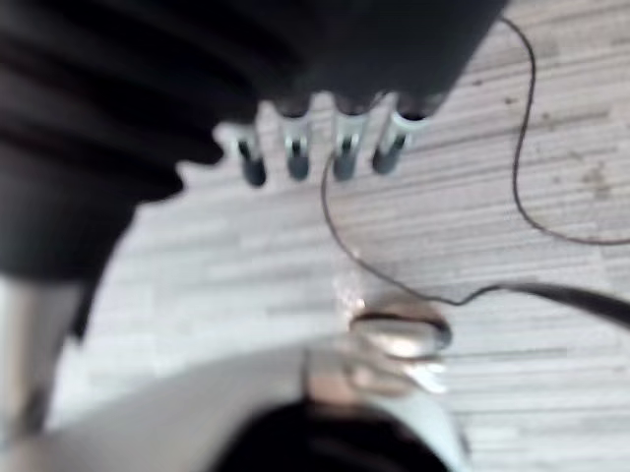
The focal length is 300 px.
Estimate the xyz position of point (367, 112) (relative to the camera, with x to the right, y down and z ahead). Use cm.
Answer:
(2.0, -4.5, 9.9)

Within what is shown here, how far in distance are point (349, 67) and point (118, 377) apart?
81.8 cm

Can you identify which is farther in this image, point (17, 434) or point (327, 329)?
point (327, 329)

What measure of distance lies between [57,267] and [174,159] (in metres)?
0.06

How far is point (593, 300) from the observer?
0.14m

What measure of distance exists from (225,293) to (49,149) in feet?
1.96

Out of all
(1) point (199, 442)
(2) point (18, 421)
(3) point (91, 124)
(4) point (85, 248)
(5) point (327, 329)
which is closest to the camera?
(3) point (91, 124)

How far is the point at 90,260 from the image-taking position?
0.351 feet

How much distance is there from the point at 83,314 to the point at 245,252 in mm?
508

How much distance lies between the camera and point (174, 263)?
68.5 centimetres

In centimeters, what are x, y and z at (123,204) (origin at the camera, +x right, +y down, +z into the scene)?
(-5.2, -1.2, 8.4)

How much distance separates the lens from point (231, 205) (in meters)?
0.67

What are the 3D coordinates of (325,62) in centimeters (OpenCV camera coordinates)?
(0.4, -3.8, 6.1)

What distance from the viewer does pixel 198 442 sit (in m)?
0.21

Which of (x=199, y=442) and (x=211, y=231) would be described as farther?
(x=211, y=231)

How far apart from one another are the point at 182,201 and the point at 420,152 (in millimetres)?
536

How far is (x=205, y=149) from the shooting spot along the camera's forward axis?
0.09 metres

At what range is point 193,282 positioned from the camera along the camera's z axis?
0.66 m

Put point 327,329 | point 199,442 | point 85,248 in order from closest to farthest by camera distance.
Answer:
point 85,248 → point 199,442 → point 327,329

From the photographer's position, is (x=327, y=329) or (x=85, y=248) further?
(x=327, y=329)

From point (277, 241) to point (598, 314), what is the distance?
1.739 ft

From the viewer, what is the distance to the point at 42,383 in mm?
133

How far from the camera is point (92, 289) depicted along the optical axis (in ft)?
0.41
